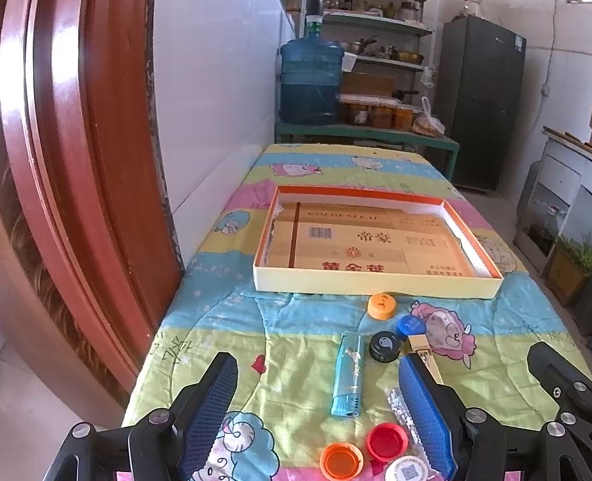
[request] What depth does the camera see the spot at pixel (553,258) at? Round it. Don't use digits.
[reply] one hundred six centimetres
[request] Straight-line distance, the spot at pixel (547,385) to the spot at pixel (400,64)? Round it. Don't use digits.
[reply] two hundred thirty-five centimetres
[request] Determine whether the spot at pixel (566,250) is positioned at a distance of less than 200 centimetres from the camera.
[reply] yes
[request] I'd like the distance from the camera to the spot at pixel (93,257). Round it. Don't use digits.
[reply] twenty-three centimetres
